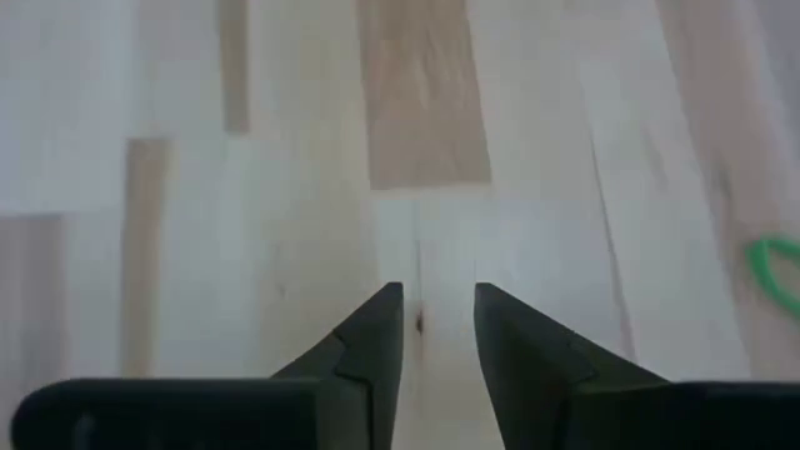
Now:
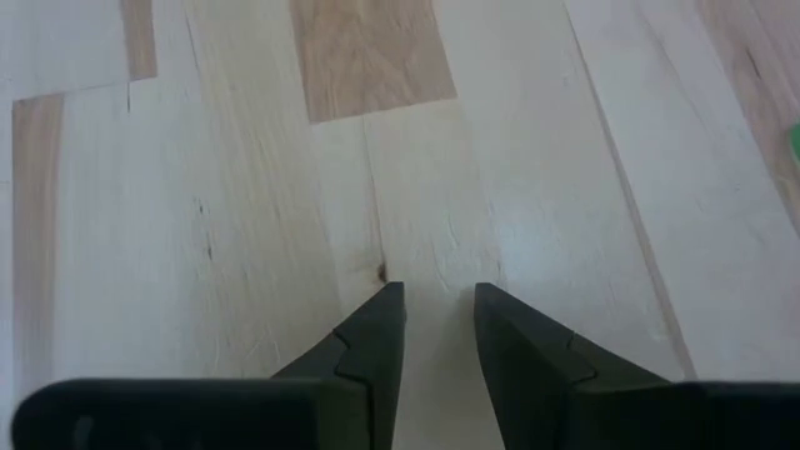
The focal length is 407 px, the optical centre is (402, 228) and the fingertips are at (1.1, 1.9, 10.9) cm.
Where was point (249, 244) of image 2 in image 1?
[316, 290]
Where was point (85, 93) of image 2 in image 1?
[188, 140]
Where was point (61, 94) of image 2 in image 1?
[169, 139]
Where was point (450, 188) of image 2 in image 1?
[478, 257]
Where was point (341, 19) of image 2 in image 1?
[406, 104]
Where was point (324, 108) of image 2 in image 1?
[385, 178]
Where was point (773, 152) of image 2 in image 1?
[733, 259]
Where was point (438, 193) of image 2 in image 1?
[468, 260]
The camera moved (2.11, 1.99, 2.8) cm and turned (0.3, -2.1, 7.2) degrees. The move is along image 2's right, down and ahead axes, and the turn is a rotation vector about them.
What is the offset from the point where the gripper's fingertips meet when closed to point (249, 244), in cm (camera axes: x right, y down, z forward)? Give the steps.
Match in image 1: (316, 290)
Lens distortion: small
Corrected for the turn = (316, 290) rotated by (-0.3, 2.1, -7.2) degrees = (340, 301)
Disparity in x = 340 - 249 = 91 px
Pixels from centre = 340 - 402 = -62 px
Depth = (focal length * move right - pixels from centre * move ahead) / disparity = (407 * 2.11 - (-62) * 2.8) / 91 = (858.77 - (-173.6)) / 91 = 1032.37 / 91 = 11.3 cm
Right of the camera = (x - centre x) * depth / focal length = (249 - 402) * 11.3 / 407 = -4.2 cm
Down from the camera = (y - centre y) * depth / focal length = (244 - 228) * 11.3 / 407 = 0.4 cm
From the fingertips = (right, down, depth) - fingertips = (-4.2, 0.4, 11.3) - (1.1, 1.9, 10.9) = (-5.3, -1.5, 0.4) cm
Between the fingers? no
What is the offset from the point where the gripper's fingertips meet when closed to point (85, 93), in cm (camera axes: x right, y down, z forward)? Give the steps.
Match in image 1: (188, 140)
Lens distortion: small
Corrected for the turn = (188, 140) rotated by (-0.3, 2.1, -7.2) degrees = (198, 170)
Disparity in x = 198 - 85 = 113 px
Pixels from centre = 198 - 402 = -204 px
Depth = (focal length * move right - pixels from centre * move ahead) / disparity = (407 * 2.11 - (-204) * 2.8) / 113 = (858.77 - (-571.2)) / 113 = 1429.97 / 113 = 12.7 cm
Right of the camera = (x - centre x) * depth / focal length = (85 - 402) * 12.7 / 407 = -9.9 cm
Down from the camera = (y - centre y) * depth / focal length = (93 - 228) * 12.7 / 407 = -4.2 cm
From the fingertips = (right, down, depth) - fingertips = (-9.9, -4.2, 12.7) - (1.1, 1.9, 10.9) = (-11.0, -6.1, 1.8) cm
Between the fingers? no
